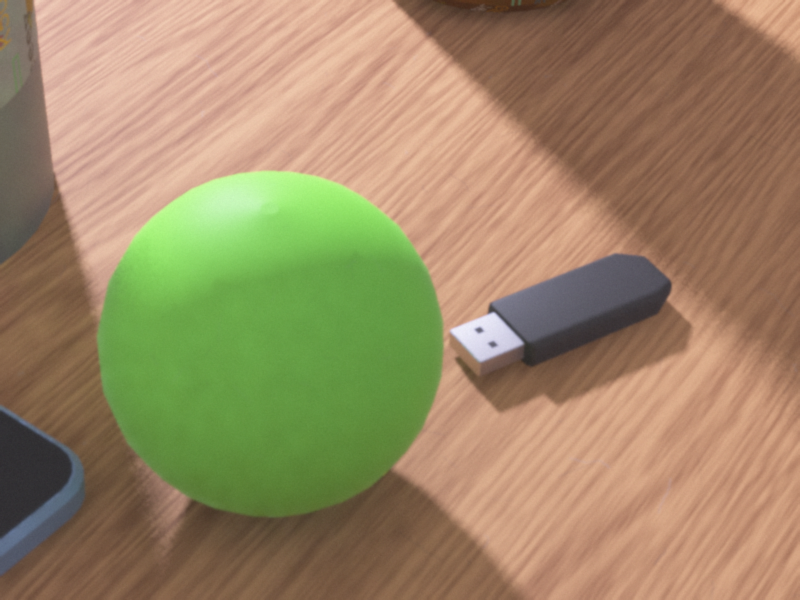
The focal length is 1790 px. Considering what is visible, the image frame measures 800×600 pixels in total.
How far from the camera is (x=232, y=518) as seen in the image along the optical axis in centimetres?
35.7

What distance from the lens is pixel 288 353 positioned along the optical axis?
12.36 inches

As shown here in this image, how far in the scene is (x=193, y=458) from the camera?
0.323 metres

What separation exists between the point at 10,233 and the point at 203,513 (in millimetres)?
94

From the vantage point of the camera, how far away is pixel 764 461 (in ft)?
1.227

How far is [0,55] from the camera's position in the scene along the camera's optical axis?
384mm

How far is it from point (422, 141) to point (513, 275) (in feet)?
0.182

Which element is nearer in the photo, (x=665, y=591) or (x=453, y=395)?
(x=665, y=591)

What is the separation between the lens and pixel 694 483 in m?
0.368

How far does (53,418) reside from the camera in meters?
0.376

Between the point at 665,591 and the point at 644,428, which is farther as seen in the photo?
the point at 644,428

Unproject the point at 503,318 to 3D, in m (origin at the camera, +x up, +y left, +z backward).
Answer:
(-0.004, -0.023, -0.395)

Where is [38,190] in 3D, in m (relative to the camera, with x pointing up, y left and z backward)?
(0.026, 0.085, -0.419)

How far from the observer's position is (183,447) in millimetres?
323

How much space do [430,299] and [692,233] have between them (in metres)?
0.115

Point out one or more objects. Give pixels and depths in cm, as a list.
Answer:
- plug (563, 313): 39.6 cm

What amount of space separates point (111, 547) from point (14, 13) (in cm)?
11.9

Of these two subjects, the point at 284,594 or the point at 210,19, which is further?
the point at 210,19
